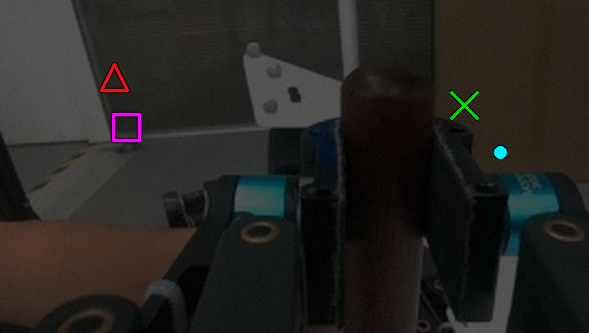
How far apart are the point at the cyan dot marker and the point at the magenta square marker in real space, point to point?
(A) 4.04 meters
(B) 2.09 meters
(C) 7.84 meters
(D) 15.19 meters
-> B
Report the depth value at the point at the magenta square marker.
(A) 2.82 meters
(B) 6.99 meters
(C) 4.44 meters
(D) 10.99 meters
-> A
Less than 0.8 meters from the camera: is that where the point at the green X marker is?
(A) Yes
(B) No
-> B
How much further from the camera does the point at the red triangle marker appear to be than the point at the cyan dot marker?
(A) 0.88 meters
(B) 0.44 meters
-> A
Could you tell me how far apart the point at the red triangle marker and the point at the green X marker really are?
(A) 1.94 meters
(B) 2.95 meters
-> A
